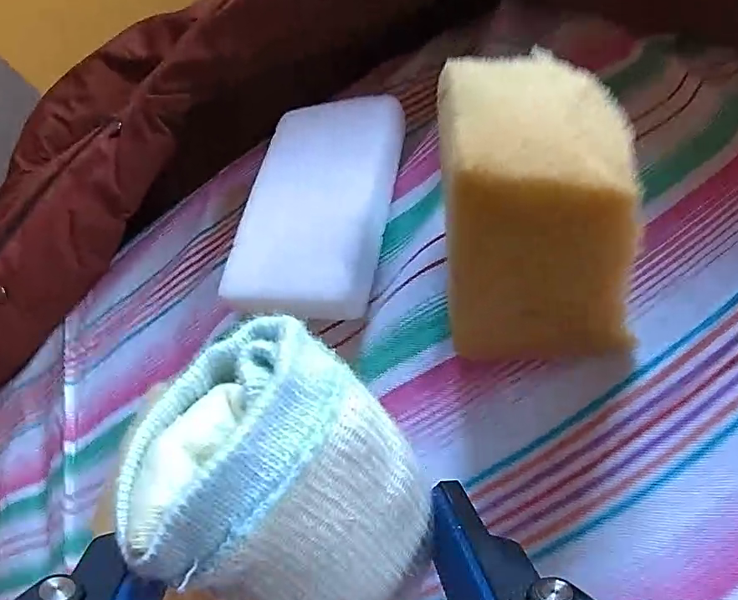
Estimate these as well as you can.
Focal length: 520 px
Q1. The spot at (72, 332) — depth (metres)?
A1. 0.273

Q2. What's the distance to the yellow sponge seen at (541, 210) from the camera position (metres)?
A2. 0.098

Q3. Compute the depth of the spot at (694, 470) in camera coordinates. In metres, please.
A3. 0.116

